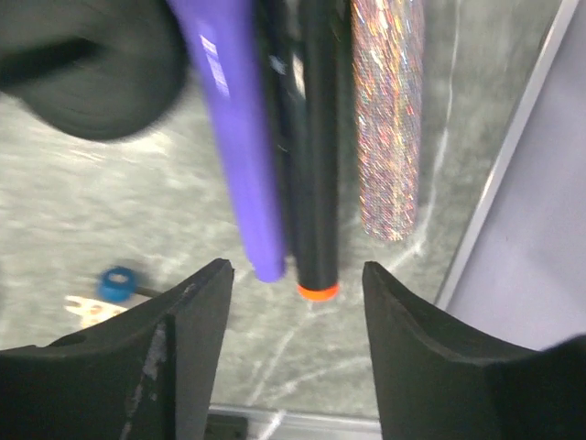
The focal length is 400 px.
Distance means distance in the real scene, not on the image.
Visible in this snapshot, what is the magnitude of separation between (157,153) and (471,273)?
0.886 ft

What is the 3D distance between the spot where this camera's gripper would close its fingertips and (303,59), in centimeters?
12.3

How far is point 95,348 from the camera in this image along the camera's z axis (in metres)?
0.067

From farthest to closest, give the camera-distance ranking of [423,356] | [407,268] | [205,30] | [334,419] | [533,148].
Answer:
[334,419]
[407,268]
[533,148]
[205,30]
[423,356]

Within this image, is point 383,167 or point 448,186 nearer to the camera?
point 383,167

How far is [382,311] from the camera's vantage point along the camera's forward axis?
4.18 inches

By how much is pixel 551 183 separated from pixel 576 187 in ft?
0.073

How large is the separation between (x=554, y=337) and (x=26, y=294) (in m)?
0.410

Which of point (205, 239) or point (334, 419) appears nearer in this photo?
point (205, 239)

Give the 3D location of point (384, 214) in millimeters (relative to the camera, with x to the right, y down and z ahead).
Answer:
(63, -4, 273)

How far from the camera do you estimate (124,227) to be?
0.311 metres

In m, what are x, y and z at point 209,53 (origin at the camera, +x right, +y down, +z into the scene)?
(-0.045, -0.090, 0.215)

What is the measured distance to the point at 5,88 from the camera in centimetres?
16.6

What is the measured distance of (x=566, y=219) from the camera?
25.3 cm

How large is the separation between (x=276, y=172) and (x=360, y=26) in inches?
3.94

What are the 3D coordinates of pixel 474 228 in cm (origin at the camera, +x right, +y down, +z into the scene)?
(14.6, 0.7, 31.3)

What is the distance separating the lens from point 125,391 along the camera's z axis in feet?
0.224

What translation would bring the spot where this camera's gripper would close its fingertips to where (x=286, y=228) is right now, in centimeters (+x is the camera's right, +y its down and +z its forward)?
(-0.5, -1.2, 13.5)

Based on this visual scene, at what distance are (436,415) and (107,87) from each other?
252 mm

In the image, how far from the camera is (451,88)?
256 millimetres

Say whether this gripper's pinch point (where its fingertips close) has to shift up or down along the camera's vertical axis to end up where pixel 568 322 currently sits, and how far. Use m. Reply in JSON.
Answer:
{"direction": "down", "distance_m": 0.047}

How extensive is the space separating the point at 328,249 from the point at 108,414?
0.224 meters

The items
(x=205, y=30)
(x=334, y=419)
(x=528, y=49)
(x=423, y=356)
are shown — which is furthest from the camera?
(x=334, y=419)

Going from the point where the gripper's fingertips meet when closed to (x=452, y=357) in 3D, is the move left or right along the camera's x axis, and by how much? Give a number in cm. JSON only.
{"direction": "right", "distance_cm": 2.3}

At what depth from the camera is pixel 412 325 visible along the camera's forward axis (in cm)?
8.4

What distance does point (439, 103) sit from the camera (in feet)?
0.856

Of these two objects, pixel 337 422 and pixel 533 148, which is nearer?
pixel 533 148
